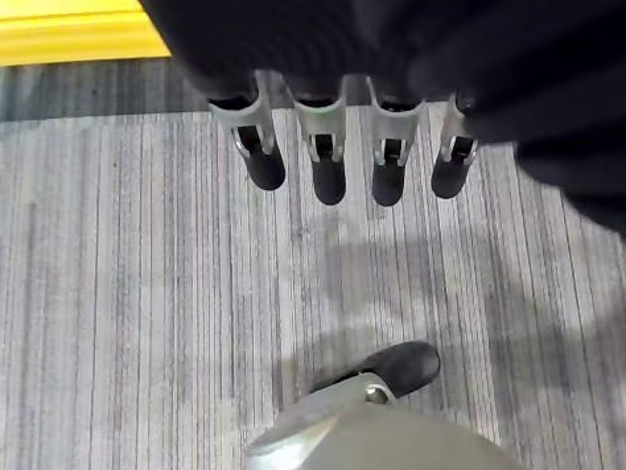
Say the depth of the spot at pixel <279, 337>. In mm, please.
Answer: 583 mm.
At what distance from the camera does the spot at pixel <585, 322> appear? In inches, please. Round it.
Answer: 21 in.
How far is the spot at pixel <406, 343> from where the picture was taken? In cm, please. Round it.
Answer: 56 cm.
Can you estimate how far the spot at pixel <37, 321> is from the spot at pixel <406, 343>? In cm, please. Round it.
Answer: 53 cm.
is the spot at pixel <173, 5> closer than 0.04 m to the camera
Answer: No.
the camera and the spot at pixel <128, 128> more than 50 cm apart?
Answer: Yes.
